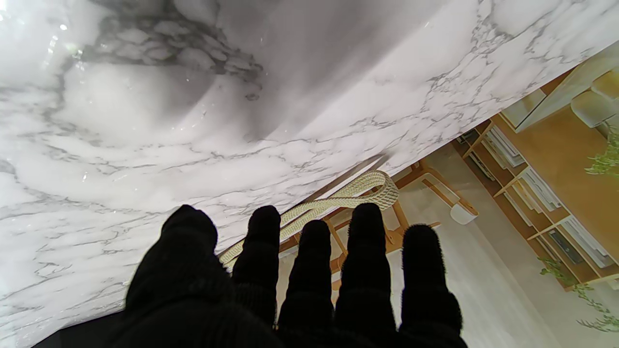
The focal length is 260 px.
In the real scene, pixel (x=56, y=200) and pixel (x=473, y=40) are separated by 27.6 cm, point to point.
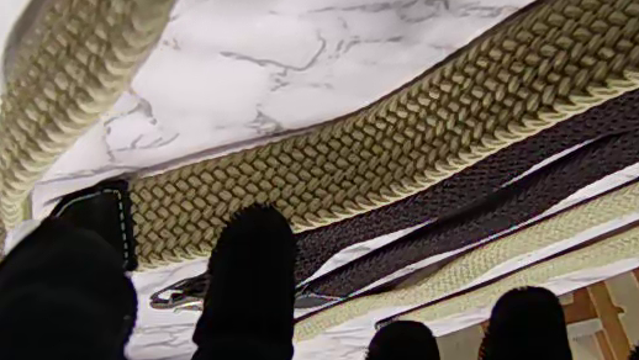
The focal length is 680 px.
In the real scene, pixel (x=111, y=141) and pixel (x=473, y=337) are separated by 60.9 cm, point to point.
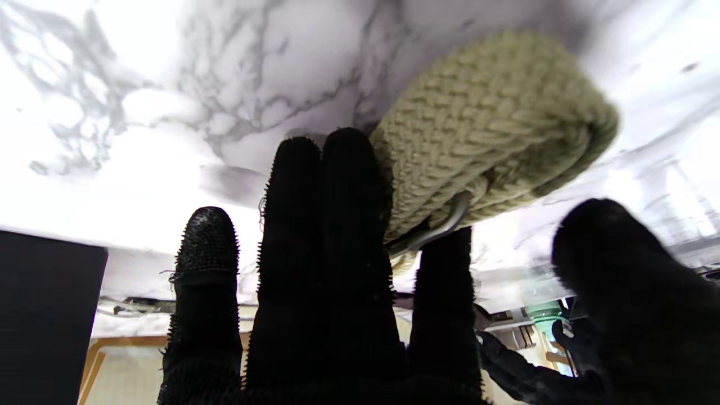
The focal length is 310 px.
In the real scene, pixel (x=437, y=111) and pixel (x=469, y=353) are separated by 8.8 cm, point to point.
